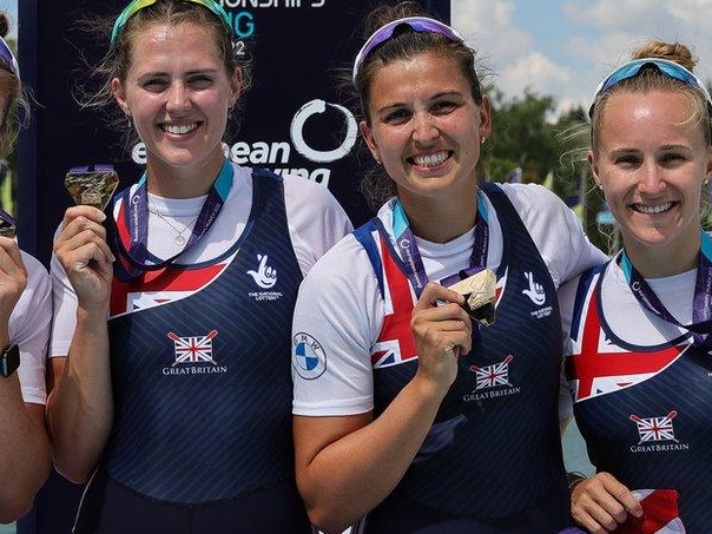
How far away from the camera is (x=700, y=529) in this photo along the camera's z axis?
3.12m

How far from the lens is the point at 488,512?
127 inches

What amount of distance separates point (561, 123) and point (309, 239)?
221ft

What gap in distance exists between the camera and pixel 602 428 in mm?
3176

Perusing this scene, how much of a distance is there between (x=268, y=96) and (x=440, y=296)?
2.18m

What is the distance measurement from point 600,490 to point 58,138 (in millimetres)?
2704

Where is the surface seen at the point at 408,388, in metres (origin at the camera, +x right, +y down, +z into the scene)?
(0.13, 0.29, 2.95)

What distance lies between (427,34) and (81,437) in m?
1.42

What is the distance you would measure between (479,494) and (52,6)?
2.72 metres

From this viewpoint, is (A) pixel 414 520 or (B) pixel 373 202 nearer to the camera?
(A) pixel 414 520

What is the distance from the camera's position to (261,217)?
11.0ft

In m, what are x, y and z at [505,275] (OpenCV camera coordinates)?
(0.40, 0.02, 3.26)

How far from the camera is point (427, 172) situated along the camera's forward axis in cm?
317

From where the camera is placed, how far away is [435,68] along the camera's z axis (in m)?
3.21

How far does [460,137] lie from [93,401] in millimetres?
1179

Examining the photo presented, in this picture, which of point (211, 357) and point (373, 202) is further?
point (373, 202)

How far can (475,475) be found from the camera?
3200 millimetres

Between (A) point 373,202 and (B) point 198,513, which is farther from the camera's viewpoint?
(A) point 373,202

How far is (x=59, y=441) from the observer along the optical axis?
3.25 meters

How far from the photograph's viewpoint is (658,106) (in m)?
3.21

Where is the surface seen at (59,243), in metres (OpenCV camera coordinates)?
(-0.76, -0.06, 3.11)
